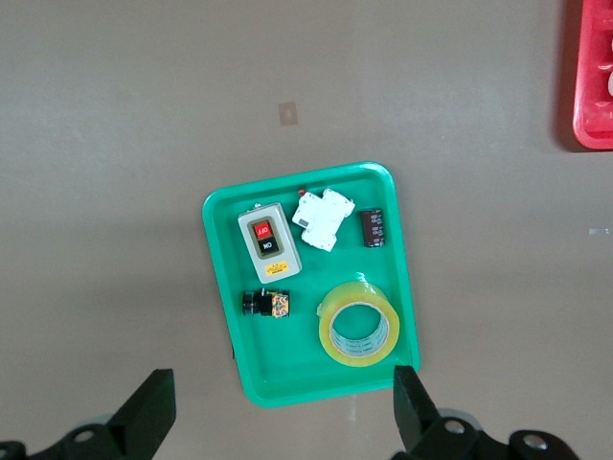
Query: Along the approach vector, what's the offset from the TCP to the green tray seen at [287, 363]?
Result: Approximately 0.395 m
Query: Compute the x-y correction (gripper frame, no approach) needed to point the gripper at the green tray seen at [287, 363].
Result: Left by 0.024 m, down by 0.173 m
